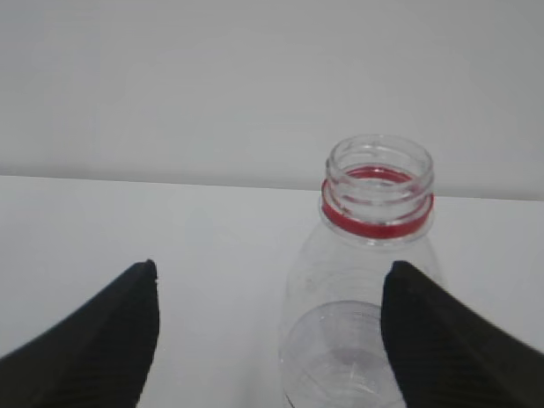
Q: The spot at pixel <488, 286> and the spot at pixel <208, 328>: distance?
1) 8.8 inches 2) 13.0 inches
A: 1
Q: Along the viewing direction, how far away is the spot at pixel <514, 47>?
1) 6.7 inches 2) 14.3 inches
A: 2
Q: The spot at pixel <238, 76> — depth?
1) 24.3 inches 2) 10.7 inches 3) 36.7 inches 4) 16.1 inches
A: 4
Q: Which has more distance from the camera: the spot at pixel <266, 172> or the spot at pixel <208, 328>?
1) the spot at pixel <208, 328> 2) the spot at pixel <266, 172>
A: 2
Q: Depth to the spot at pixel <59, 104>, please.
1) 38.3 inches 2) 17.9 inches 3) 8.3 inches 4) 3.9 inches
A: 2
